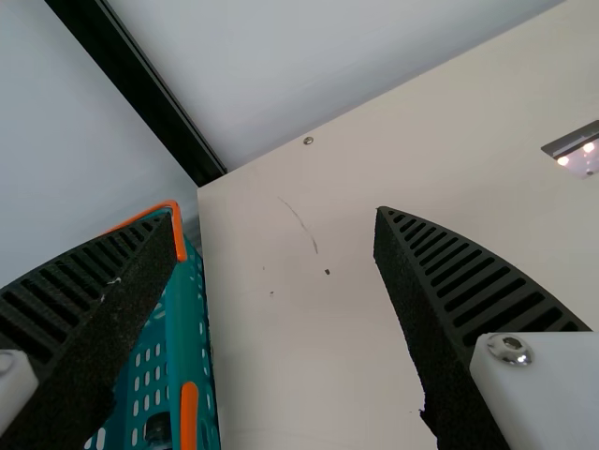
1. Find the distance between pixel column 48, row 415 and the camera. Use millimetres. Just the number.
71
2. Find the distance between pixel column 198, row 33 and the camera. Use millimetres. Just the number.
425
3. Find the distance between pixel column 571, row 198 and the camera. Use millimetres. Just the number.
302
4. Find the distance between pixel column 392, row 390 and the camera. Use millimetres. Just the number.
262
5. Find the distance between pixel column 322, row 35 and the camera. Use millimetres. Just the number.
461
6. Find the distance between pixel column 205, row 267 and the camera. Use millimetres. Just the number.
404
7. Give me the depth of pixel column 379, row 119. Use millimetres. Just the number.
451
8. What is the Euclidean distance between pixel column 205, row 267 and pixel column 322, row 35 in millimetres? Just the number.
321
